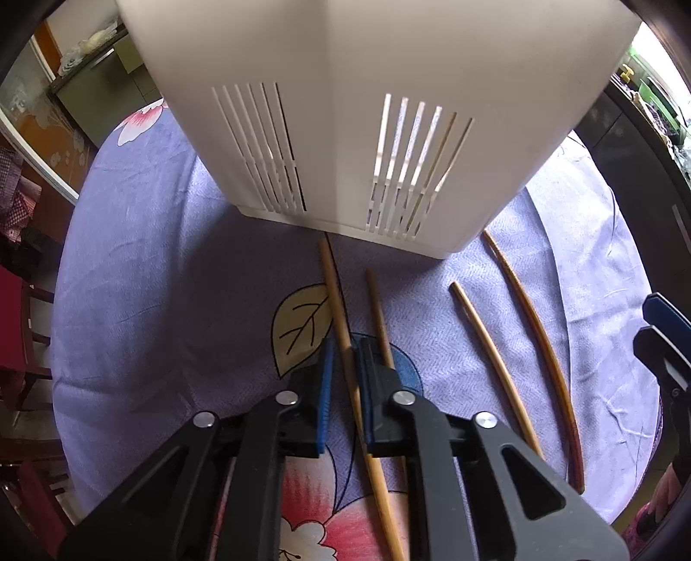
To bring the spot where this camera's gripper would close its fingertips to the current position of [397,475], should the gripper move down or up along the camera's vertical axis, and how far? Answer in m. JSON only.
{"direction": "down", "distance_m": 0.065}

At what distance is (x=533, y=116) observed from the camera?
4.3 centimetres

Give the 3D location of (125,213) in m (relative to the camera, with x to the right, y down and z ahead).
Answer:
(-0.177, -0.057, 0.157)

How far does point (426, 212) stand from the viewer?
0.334 ft

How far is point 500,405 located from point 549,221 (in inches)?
5.45

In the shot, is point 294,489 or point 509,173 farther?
point 294,489

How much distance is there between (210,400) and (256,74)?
0.475 ft

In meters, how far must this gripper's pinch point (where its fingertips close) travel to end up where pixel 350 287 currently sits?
0.034

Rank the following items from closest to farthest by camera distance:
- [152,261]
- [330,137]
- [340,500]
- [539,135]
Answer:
[539,135] → [330,137] → [340,500] → [152,261]

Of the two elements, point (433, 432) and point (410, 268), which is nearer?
point (433, 432)

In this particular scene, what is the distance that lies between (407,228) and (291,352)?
83 mm

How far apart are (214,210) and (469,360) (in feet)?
0.580

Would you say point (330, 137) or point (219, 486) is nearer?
point (219, 486)

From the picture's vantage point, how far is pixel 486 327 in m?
0.132

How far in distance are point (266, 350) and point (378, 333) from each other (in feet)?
0.189

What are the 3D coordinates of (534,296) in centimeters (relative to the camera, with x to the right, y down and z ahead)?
(12.2, 0.9, 13.8)

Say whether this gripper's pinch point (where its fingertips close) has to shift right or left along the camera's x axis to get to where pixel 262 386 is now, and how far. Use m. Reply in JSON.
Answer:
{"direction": "left", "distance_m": 0.040}

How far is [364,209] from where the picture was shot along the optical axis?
112mm

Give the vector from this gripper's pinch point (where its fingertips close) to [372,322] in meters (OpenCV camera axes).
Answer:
(0.015, -0.015, 0.003)

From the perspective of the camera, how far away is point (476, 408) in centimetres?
11.9

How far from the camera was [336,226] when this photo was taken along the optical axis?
138 millimetres

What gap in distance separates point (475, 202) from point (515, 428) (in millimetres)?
129

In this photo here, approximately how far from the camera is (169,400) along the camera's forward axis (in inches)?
4.66

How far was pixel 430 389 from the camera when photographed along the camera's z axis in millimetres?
123

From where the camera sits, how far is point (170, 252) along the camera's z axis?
145mm

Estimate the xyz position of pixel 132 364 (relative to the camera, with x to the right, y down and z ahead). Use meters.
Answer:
(-0.133, 0.051, 0.123)

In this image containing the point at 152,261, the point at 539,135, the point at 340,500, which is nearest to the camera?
the point at 539,135
